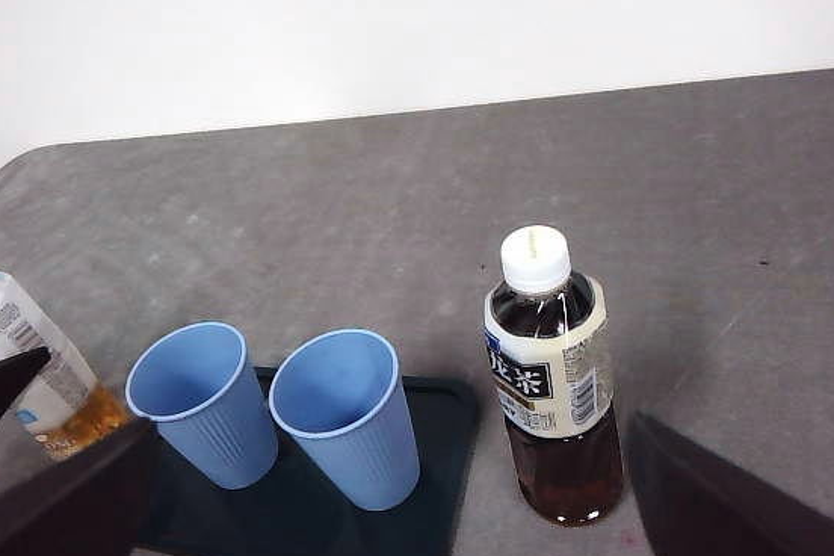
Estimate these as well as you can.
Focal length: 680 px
<question>To get the white cap located at column 535, row 259 closer to the gripper, should someone slide it left or right in the camera image?</question>
<answer>left</answer>
<question>After a left-right mirror of this image, would the bottle located at column 546, row 316 sit in the left or right half?</question>
<answer>left</answer>
<question>Between saying the bottle located at column 546, row 316 is on the photo's right and saying it is on the photo's left, which is the mistake, the first or the second?</question>
<answer>the second</answer>
